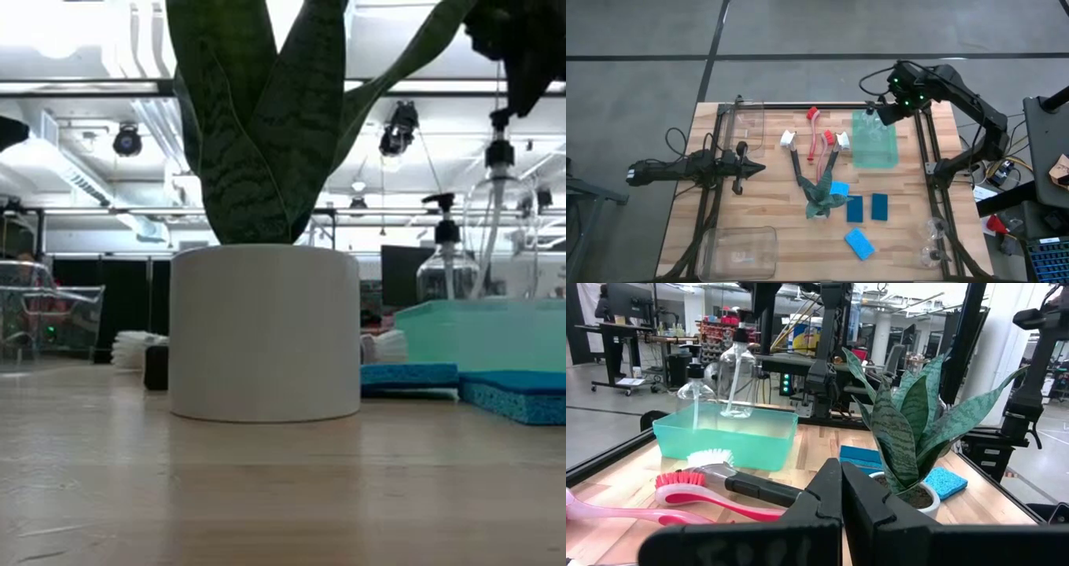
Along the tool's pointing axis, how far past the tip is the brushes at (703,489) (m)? 0.208
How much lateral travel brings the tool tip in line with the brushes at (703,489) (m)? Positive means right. -0.174
